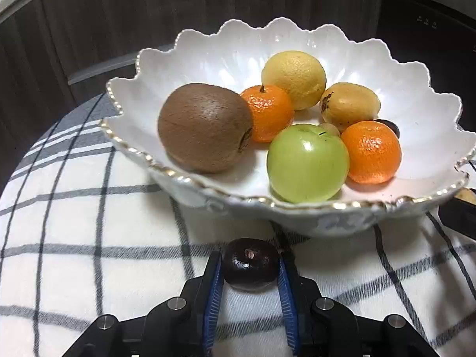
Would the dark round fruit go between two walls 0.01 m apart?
no
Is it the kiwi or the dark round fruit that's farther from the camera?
kiwi
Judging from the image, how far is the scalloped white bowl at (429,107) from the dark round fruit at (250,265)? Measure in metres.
0.206
